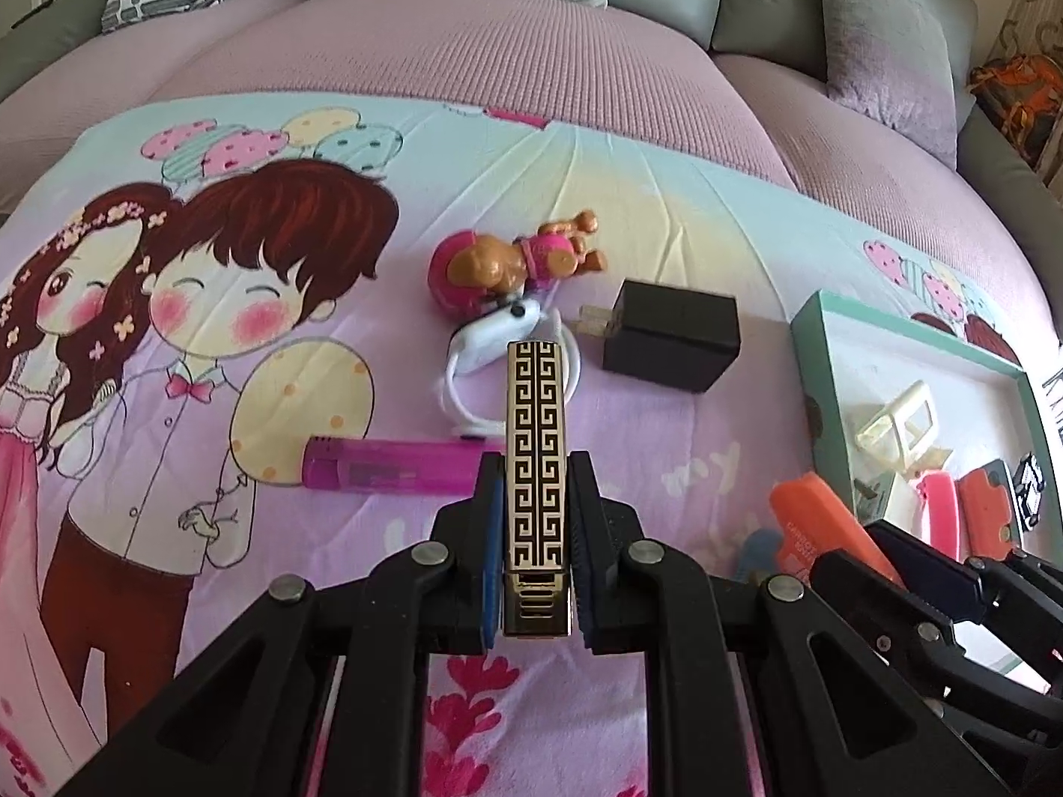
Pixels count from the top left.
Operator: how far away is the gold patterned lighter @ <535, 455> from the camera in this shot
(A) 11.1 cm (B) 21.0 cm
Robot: A
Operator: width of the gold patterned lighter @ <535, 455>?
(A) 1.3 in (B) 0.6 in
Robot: B
